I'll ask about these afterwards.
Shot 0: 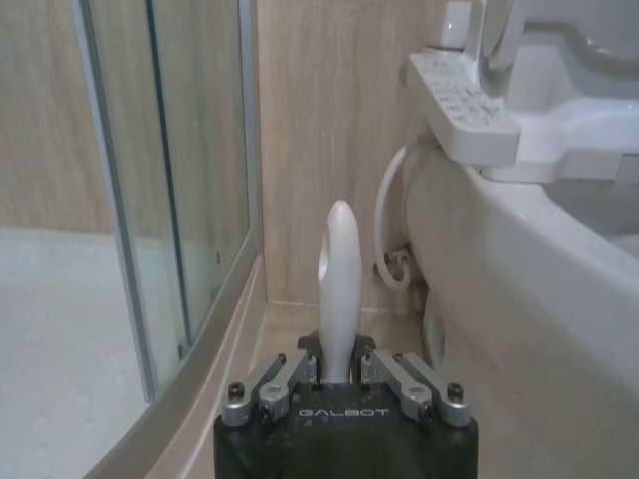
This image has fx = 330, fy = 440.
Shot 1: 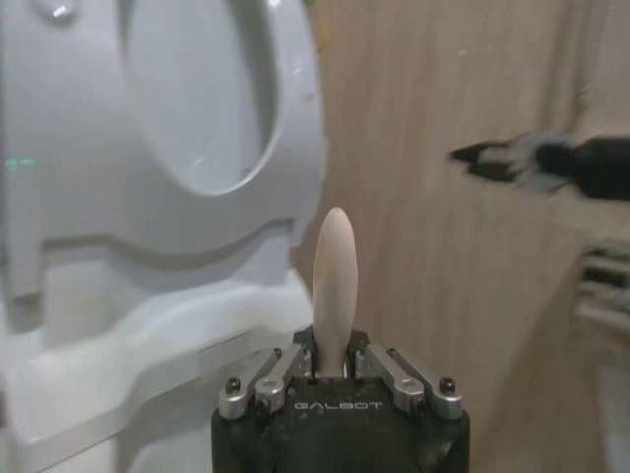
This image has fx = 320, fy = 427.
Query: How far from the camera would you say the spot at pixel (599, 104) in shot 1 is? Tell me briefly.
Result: Estimated at 548 millimetres.
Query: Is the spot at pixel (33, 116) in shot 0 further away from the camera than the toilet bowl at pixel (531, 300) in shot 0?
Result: yes
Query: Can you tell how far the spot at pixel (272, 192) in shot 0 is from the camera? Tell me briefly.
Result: Depth: 850 millimetres.
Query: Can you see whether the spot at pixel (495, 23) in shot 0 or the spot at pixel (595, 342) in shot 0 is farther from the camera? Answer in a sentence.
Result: The spot at pixel (495, 23) in shot 0 is the more distant one.
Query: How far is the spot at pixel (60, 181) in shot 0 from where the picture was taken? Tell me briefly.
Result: About 893 millimetres.
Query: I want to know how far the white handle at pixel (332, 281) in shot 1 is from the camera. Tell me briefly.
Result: Around 164 millimetres.
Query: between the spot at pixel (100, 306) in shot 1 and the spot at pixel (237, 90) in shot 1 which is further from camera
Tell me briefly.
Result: The spot at pixel (237, 90) in shot 1, it's more distant.
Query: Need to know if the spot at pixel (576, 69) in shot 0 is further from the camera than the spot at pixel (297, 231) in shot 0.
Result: no
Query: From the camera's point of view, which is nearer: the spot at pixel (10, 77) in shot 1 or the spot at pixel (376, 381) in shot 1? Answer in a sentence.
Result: It looks like the spot at pixel (376, 381) in shot 1 is nearer.
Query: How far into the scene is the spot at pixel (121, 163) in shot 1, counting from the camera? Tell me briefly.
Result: Its depth is about 311 millimetres.
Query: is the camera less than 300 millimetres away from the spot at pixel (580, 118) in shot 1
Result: no
